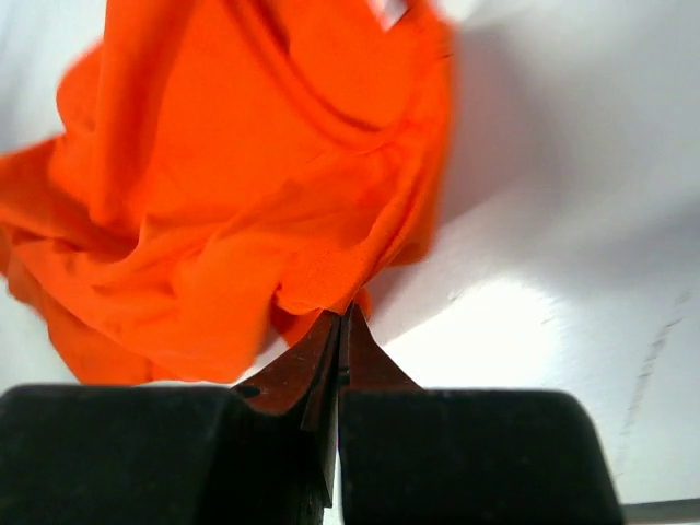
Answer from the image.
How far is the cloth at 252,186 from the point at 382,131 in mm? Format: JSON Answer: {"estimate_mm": 84}
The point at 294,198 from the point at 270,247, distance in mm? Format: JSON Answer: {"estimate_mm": 27}
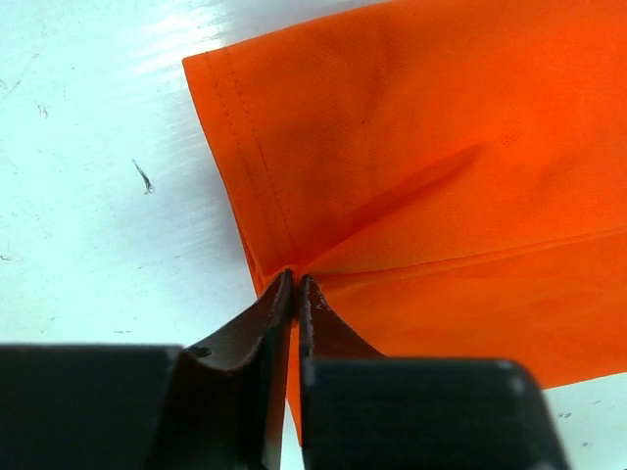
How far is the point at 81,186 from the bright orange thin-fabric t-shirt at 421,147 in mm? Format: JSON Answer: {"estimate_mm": 136}
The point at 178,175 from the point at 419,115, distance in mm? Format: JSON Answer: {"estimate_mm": 98}
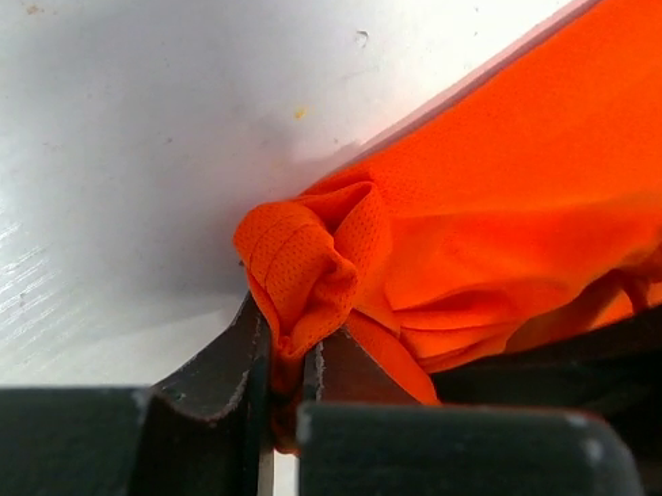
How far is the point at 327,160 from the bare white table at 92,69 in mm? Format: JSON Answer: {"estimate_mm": 58}
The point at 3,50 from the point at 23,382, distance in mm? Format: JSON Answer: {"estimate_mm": 84}
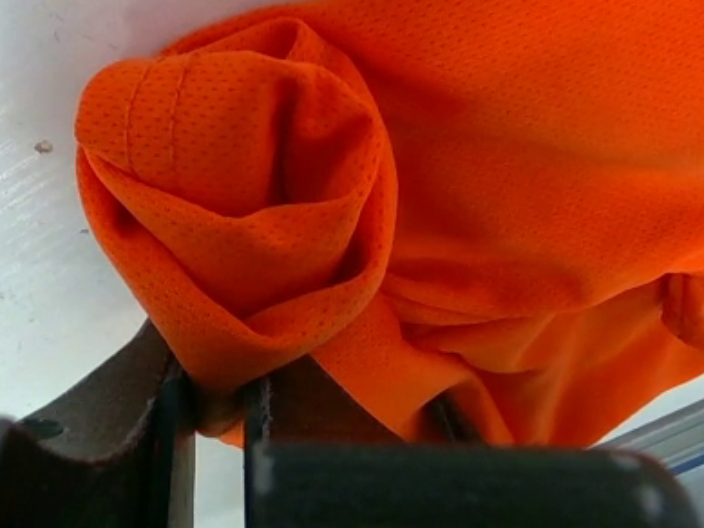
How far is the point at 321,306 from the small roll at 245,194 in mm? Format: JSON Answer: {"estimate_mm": 21}
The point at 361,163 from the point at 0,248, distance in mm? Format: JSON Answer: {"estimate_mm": 76}
